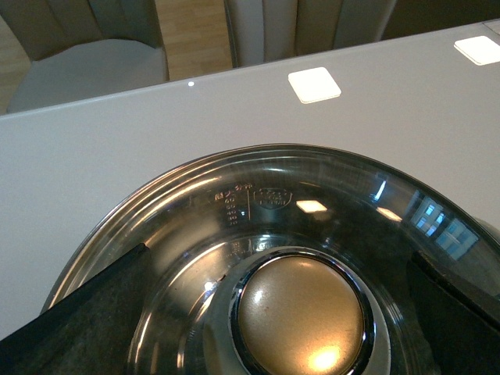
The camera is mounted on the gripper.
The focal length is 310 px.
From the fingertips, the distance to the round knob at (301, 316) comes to 2 cm.
